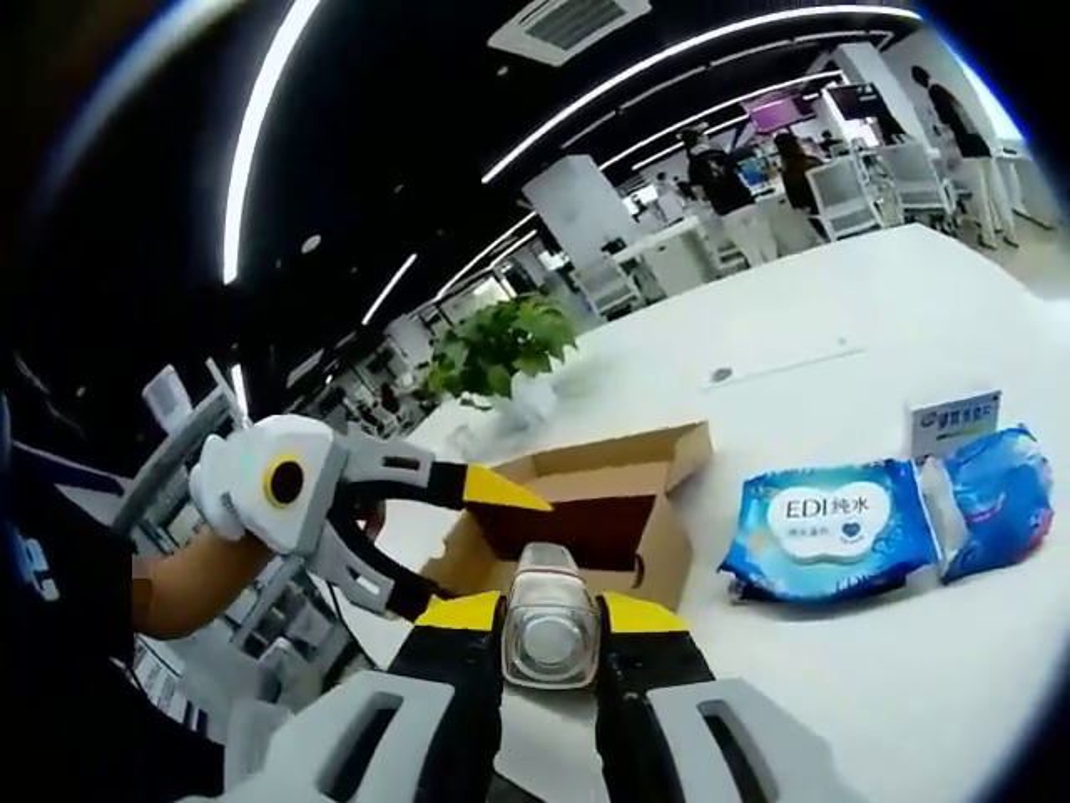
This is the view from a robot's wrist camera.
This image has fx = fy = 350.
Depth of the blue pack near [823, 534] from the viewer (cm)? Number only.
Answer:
20.2
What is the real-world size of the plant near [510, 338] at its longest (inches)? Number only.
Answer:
13.4
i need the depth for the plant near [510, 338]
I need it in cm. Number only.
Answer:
73.8
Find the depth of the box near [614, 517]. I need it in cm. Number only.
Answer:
32.4
